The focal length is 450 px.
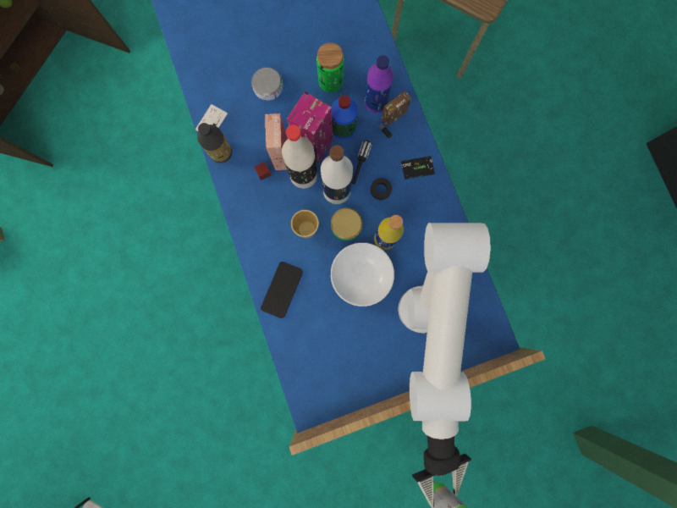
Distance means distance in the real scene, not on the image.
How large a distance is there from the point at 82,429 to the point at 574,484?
2.218 meters

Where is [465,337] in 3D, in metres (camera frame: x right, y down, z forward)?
(0.337, 0.221, 1.199)

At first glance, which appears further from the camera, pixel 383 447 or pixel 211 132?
pixel 383 447

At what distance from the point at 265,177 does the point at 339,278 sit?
1.134 ft

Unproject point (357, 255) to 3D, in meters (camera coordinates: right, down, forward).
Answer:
(0.051, 0.003, 1.216)

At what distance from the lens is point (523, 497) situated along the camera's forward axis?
200.9 cm

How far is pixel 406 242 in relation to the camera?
1233mm

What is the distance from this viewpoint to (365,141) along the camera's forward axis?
1.245 metres

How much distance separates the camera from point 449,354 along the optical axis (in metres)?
0.845

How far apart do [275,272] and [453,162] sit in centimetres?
133.1

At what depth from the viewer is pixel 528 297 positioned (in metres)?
2.125

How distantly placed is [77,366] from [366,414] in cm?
161.0

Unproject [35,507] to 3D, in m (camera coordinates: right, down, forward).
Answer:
(-1.337, 1.120, 2.001)

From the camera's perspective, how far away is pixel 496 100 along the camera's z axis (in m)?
2.253

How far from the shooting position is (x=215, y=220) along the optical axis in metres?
2.172

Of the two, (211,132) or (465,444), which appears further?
(465,444)

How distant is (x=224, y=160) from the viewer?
4.098 ft

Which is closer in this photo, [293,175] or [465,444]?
[293,175]

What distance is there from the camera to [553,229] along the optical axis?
2.168m

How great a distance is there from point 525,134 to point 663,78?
2.500ft

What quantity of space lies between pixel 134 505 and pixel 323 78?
1.966 m

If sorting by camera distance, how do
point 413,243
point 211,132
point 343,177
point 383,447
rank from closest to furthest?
point 343,177, point 211,132, point 413,243, point 383,447

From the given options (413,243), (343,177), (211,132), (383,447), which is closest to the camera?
(343,177)
